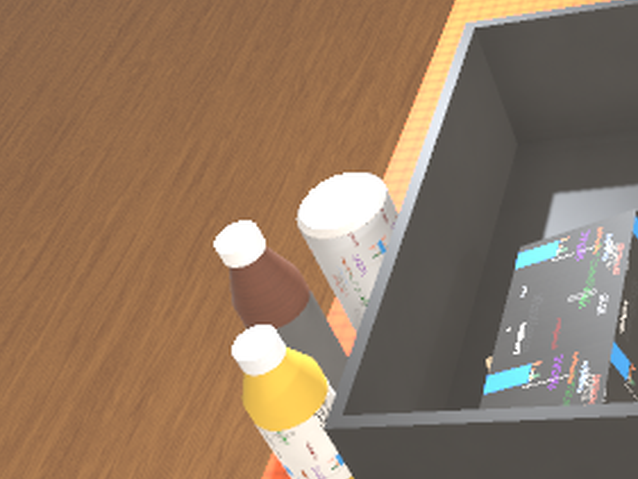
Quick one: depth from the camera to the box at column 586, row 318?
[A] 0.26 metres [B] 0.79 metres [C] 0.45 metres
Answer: B
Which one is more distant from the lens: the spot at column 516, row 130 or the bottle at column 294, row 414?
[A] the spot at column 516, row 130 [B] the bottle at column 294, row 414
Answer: A
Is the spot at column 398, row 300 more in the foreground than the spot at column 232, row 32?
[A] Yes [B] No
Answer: A
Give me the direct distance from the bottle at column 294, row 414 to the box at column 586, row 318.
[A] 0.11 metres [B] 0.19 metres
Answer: B
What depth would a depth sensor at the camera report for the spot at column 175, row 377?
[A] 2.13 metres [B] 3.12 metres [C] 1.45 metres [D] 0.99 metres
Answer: A
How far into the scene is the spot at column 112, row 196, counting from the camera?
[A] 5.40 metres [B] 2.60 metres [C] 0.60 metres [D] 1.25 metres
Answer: B
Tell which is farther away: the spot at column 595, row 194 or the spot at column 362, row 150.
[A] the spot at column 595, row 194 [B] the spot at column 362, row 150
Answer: B
